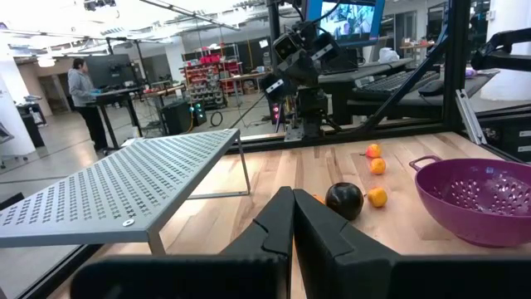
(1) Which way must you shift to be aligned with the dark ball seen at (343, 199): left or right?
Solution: right
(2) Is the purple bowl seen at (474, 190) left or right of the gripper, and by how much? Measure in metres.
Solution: right 0.284 metres
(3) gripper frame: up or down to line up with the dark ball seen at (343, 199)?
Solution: down
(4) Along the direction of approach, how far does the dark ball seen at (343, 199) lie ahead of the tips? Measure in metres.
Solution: about 0.257 metres
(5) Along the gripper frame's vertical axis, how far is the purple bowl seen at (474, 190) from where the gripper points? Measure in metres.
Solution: down 0.126 metres
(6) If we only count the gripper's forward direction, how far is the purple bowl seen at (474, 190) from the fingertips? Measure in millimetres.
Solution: about 242 millimetres
